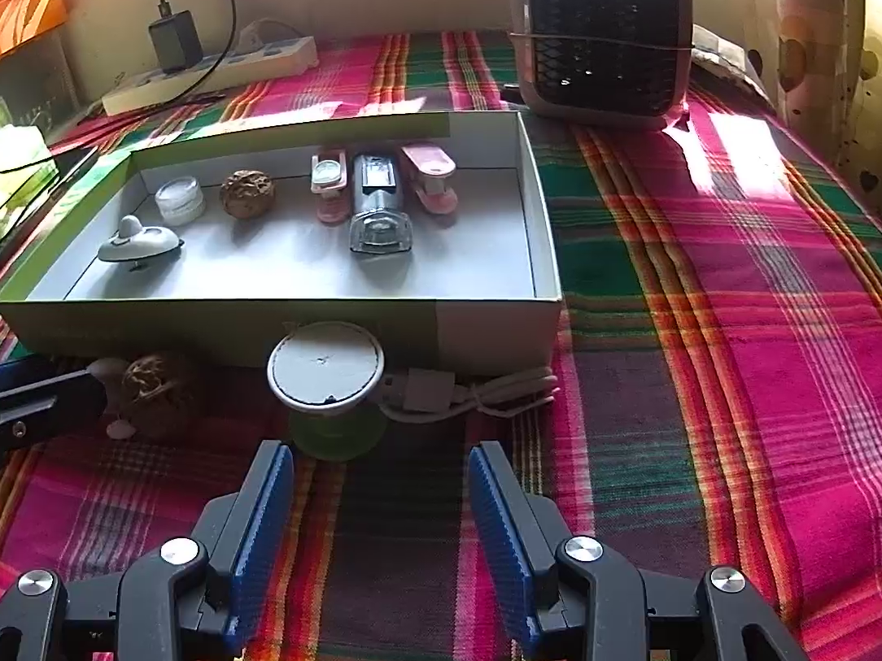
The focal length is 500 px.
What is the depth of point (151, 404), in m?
0.15
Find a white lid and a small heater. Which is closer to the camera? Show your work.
White lid: pixel (322, 367), depth ≈ 14.1 cm
Small heater: pixel (603, 5), depth ≈ 22.8 cm
Compare the depths: 14.1 < 22.8
Closer: white lid
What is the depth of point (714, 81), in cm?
36.3
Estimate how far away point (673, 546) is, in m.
0.12
